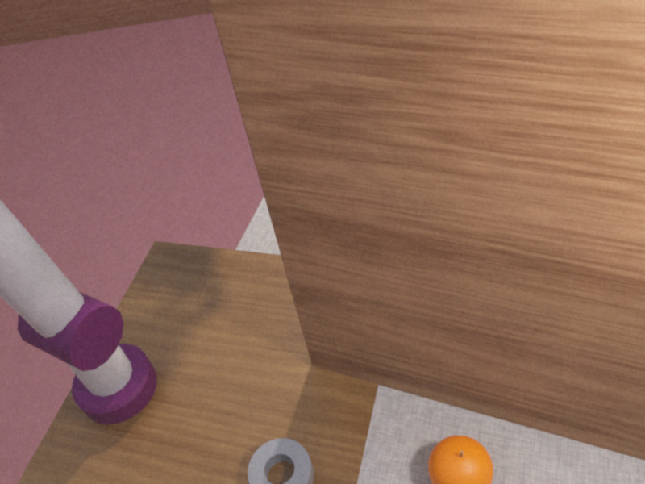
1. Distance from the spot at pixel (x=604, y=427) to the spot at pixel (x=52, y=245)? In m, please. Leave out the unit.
2.126
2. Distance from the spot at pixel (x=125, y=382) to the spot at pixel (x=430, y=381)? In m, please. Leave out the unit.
0.345
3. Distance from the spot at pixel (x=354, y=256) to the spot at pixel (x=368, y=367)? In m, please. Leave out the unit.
0.191
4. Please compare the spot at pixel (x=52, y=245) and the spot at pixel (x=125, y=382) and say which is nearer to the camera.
spot at pixel (x=125, y=382)
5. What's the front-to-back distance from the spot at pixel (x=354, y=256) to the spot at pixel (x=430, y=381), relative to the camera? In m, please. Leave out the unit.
0.114
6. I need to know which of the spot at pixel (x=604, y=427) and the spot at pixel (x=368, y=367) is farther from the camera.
spot at pixel (x=368, y=367)
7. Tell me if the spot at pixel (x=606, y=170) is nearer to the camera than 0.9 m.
Yes.
